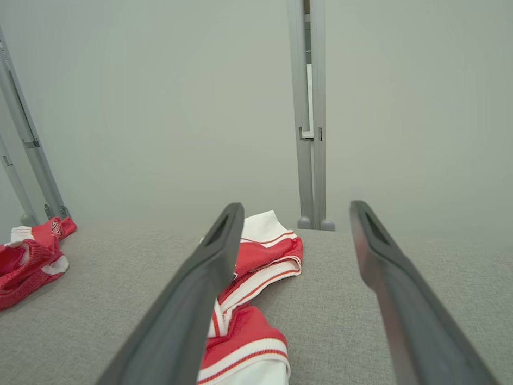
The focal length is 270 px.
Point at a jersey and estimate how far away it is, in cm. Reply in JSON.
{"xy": [265, 255], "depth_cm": 34.7}
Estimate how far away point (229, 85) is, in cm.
72.2
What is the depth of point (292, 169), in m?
0.762
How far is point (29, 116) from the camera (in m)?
0.951
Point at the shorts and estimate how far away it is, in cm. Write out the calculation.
Location: (5, 271)
Endpoints: (4, 244), (33, 291)
Size in pixels = sqrt((33 - 4)**2 + (291 - 244)**2) = 55 px
Real size ~ 7.4 cm
Depth = focal length * real size / size in pixels = 270 * 7.4 / 55 = 36.3 cm
